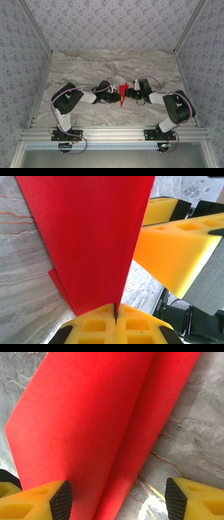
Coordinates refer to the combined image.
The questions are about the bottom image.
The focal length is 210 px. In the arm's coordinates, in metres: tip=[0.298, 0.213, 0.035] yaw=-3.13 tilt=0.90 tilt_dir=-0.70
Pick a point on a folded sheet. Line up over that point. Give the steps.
Folded sheet: at (105, 389)
Going straight down, the gripper lands at: (146, 480)
Error right in the image ~ 0.002 m
Error up in the image ~ 0.044 m
Image right, in the arm's axes = (cos(yaw), sin(yaw)) = (cos(-3.13), sin(-3.13)) = (-1.000, -0.012)
Image up, in the arm's axes = (-sin(yaw), cos(yaw)) = (0.012, -1.000)
Move = error right * image right + error up * image up = 0.002 * (-1.000, -0.012) + 0.044 * (0.012, -1.000) = (-0.001, -0.044) m
Target = tip + move = (0.298, 0.213) + (-0.001, -0.044) = (0.297, 0.169) m
Distance to move = sqrt((-0.001)**2 + (-0.044)**2) = 0.044 m
Already lined up (within 0.02 m)? 0.044 >= 0.02, so no
